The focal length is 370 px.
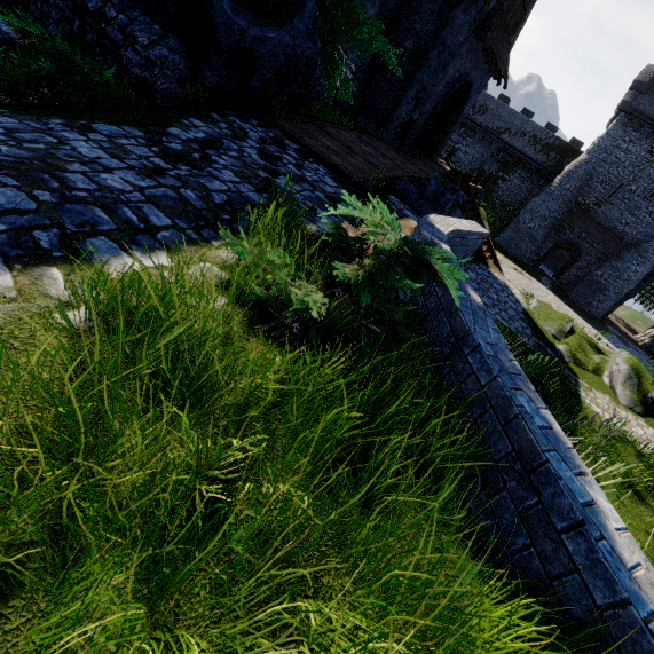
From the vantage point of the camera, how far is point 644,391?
1263 cm

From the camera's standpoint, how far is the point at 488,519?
2.67m

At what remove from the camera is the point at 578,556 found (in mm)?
2112

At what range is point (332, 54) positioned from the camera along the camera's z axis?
8748 millimetres

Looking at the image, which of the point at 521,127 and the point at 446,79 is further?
the point at 521,127

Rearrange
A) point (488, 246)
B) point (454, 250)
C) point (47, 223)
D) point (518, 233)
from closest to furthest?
point (47, 223) → point (454, 250) → point (488, 246) → point (518, 233)

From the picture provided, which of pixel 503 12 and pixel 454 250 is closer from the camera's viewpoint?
pixel 454 250

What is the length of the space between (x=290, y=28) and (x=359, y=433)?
8001mm

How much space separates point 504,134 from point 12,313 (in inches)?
1808

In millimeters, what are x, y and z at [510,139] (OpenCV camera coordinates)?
(18658, -19195, 38288)

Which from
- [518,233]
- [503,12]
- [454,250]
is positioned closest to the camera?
[454,250]

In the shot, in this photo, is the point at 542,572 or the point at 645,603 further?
the point at 542,572

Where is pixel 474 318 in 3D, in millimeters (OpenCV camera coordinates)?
(1465, -79, 3704)

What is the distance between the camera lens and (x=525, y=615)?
7.12 ft

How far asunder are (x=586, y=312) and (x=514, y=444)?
40531mm

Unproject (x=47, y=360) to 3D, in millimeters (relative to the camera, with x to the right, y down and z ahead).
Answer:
(-1522, 181, 1940)

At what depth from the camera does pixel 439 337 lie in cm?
384

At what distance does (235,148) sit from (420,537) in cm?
614

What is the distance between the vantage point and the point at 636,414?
12.1 meters

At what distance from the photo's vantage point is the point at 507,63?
18.7 m

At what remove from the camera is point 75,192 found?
3.06 m

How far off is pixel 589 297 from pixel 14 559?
43.5 m

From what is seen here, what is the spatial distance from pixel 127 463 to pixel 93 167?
3.37 meters
